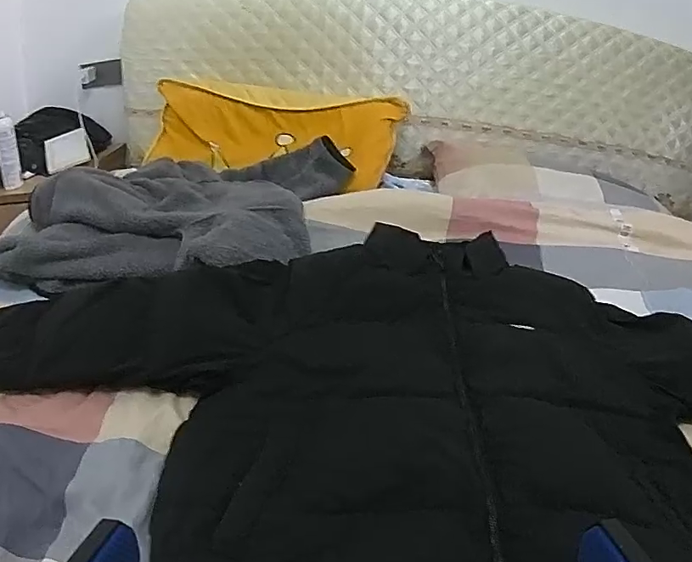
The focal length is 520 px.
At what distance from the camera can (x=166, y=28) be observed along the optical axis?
1265 millimetres

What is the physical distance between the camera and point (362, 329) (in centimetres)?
63.4

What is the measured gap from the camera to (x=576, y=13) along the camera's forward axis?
1.209 m

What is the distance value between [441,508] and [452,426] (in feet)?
0.344

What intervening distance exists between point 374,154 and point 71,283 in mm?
725

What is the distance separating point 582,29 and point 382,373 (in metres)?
1.150

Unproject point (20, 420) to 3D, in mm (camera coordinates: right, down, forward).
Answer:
(-385, 147, 513)

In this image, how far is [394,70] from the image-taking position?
1.278 m

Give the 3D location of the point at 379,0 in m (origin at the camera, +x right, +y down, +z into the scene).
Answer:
(0.081, -0.730, 1.207)

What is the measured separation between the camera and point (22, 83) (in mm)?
1438

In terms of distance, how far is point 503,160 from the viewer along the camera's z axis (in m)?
1.216

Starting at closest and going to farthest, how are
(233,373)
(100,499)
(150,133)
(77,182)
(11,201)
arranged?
(100,499), (233,373), (77,182), (11,201), (150,133)

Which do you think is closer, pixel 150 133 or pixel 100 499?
pixel 100 499

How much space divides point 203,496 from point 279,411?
13.4 centimetres

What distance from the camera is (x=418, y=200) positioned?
98.8cm

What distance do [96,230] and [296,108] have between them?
1.987 ft

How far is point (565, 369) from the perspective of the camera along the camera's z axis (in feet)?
1.851

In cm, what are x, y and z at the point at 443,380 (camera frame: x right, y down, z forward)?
(10.3, 10.4, 53.7)

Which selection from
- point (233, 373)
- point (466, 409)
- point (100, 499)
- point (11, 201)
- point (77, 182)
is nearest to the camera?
point (100, 499)

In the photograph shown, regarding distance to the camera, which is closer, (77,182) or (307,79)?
(77,182)

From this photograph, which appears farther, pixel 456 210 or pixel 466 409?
pixel 456 210

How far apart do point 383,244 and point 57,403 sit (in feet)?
1.632

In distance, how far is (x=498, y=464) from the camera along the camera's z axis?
0.413 metres
